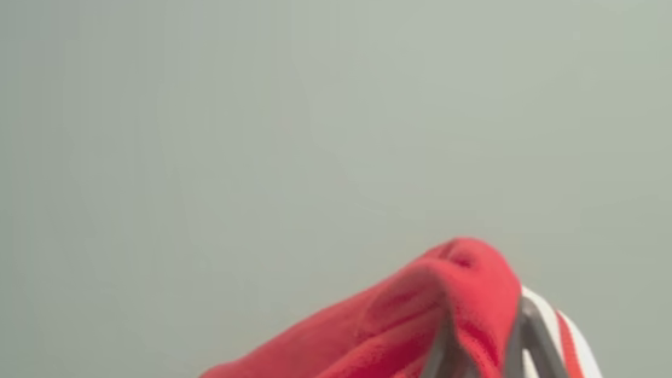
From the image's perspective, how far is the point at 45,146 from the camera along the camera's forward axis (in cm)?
65.2

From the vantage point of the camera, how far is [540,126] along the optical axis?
1.814 feet

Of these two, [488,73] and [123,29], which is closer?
[488,73]

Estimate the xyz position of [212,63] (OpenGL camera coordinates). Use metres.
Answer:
(-0.109, 0.114, -0.607)

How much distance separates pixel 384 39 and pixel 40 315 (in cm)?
44.4

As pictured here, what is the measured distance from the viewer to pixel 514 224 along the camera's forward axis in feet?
1.88

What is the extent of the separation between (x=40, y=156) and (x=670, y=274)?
2.049 feet

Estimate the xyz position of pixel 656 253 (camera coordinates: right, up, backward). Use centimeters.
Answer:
(31.7, -6.4, -54.5)

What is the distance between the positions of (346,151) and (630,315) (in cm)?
33.1

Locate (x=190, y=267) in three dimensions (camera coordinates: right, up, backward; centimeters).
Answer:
(-13.9, -7.9, -64.4)

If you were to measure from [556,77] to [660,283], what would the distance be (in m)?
0.23

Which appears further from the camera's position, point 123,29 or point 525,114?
point 123,29

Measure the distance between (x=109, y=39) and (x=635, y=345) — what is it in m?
0.59

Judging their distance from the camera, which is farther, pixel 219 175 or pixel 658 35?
pixel 219 175

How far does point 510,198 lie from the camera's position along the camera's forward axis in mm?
569

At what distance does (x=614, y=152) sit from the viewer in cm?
54.1

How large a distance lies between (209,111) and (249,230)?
11.7cm

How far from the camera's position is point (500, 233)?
1.881ft

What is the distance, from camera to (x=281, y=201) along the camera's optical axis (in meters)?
0.61

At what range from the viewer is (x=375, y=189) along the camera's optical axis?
59.4 cm

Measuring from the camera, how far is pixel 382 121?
0.58m
